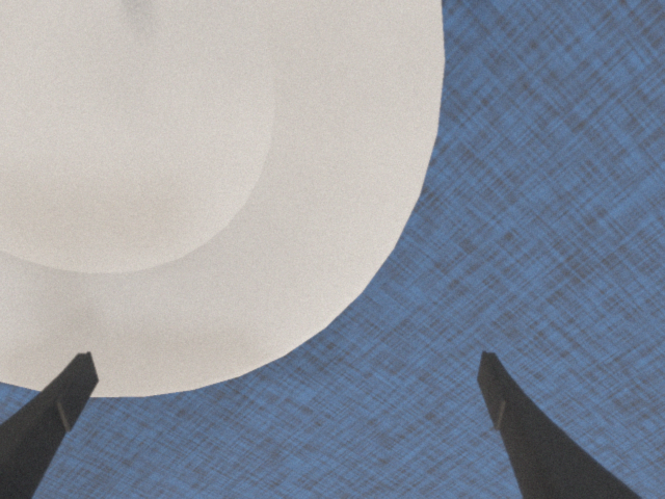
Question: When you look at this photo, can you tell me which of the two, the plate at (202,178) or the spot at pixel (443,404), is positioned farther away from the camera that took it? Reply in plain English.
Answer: The spot at pixel (443,404) is deeper.

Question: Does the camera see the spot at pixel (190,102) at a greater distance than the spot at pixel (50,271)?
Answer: no

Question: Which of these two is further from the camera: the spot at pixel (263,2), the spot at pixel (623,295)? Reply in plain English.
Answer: The farther one is the spot at pixel (623,295).

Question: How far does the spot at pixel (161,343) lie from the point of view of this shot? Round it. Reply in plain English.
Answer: Looks like 21 cm.

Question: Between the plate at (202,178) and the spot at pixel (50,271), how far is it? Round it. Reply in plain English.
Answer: Just about 8 cm.

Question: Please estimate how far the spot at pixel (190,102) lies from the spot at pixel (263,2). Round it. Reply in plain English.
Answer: That's roughly 4 cm.

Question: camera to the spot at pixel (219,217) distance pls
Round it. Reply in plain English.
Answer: 19 cm.

